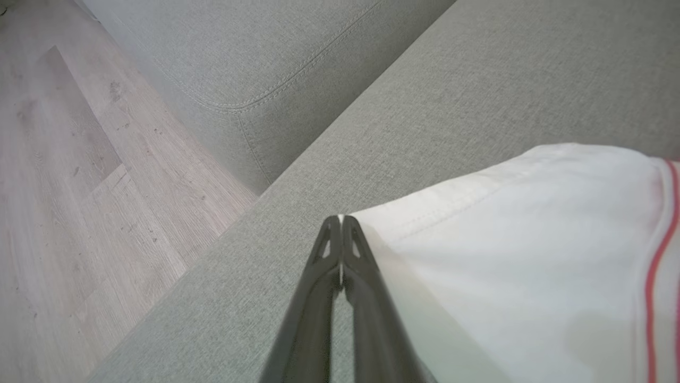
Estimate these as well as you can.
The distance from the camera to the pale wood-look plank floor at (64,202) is 78 cm.
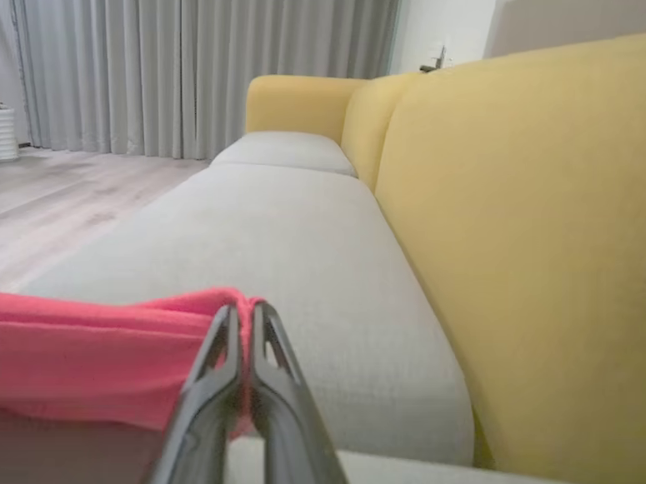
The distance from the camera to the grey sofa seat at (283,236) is 67 cm.
